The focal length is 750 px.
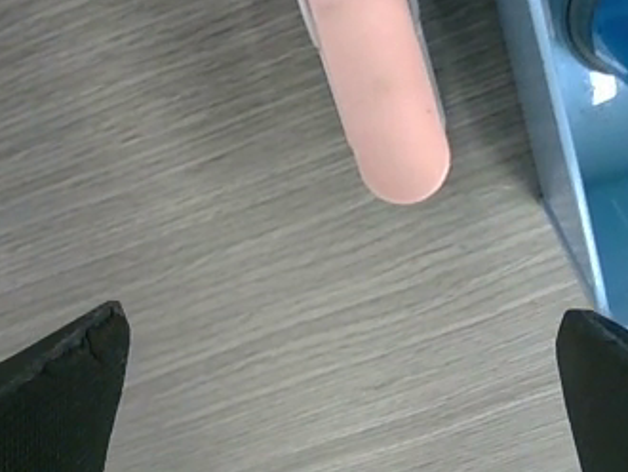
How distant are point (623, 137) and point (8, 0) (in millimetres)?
172

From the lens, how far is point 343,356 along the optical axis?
9.47 inches

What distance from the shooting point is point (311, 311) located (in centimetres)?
23.5

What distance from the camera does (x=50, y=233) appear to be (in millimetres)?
227

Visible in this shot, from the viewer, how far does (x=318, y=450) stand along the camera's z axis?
25.5 cm

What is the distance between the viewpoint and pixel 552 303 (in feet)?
0.758

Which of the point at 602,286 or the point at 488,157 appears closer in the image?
the point at 602,286

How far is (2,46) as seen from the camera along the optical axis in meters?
0.206

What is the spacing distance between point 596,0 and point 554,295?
100 mm

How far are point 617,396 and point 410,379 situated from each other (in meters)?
0.131

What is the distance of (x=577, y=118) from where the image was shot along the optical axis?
205 mm

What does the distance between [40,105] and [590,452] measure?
167 millimetres

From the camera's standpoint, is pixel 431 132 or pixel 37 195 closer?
pixel 431 132

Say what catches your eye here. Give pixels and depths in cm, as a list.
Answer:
- pink clip [370,61]: 16.8 cm

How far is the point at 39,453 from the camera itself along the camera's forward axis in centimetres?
11.0

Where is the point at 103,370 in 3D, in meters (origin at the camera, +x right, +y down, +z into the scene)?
(-0.038, 0.024, 0.138)

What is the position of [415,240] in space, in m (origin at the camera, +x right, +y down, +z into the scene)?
(0.031, 0.001, 0.224)

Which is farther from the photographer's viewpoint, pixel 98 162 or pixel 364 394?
pixel 364 394
